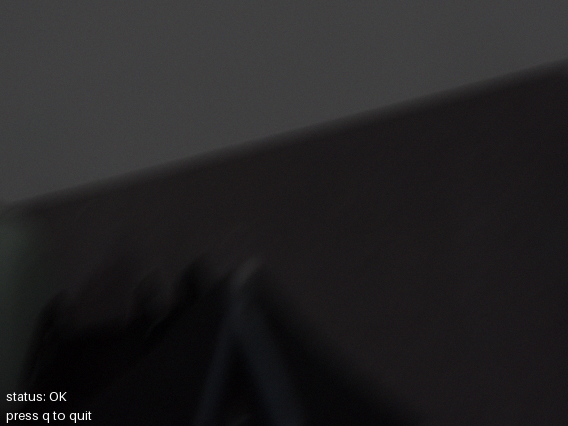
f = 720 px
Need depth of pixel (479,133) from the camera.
~36.3 inches

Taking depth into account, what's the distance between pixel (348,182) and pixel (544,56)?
~12.6 inches

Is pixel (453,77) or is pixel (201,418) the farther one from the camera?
pixel (453,77)

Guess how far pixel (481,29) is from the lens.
~36.9 inches

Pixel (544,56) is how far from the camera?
~38.0 inches

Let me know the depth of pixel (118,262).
~34.9 inches

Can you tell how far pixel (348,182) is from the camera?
~35.6 inches

